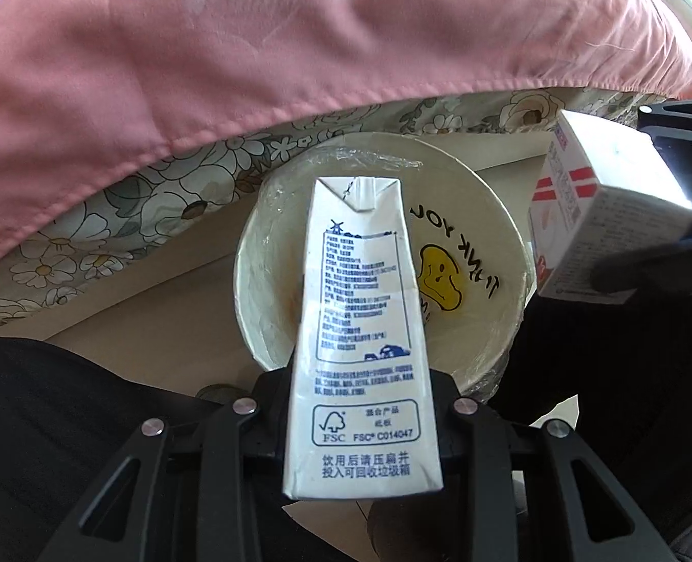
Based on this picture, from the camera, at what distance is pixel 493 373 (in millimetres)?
219

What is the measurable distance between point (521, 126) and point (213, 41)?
34.5 centimetres

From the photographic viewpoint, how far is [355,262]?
10.5cm

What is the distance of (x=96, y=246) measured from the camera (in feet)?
0.58

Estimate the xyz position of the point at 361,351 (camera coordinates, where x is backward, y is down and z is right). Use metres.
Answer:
(-0.085, 0.019, 0.004)

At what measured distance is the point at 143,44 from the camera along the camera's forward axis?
76mm

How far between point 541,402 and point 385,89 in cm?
34.9

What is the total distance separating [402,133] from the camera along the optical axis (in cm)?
28.9

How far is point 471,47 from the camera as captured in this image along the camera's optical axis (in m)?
0.14

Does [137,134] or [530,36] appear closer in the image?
[137,134]

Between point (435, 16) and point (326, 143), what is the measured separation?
0.524 ft

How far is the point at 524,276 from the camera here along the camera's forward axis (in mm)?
246

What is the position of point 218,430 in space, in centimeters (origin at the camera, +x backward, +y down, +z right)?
(-6.8, 3.8, -3.3)

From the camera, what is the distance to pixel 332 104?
0.15m

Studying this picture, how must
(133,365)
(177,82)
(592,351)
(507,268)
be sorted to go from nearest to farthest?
1. (177,82)
2. (592,351)
3. (507,268)
4. (133,365)

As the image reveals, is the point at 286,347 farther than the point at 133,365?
No

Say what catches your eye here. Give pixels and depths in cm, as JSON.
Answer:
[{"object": "cream paper bucket", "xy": [488, 340], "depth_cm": 24.5}, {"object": "floral bed skirt", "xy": [161, 197], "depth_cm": 19.0}, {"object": "white milk carton", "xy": [360, 319], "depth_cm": 9.1}]

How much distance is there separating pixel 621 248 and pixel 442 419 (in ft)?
0.25
